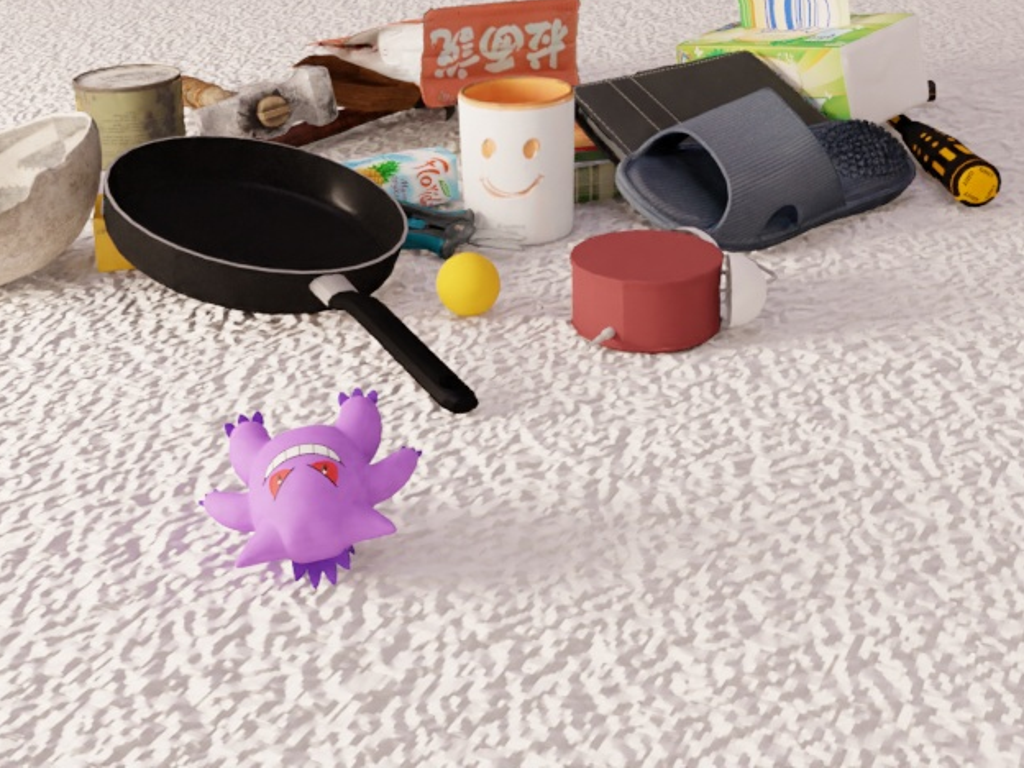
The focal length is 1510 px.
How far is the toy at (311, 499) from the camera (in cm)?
68.9
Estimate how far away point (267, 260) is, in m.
0.932
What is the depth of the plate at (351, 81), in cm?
134.6
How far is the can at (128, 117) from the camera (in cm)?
125.3
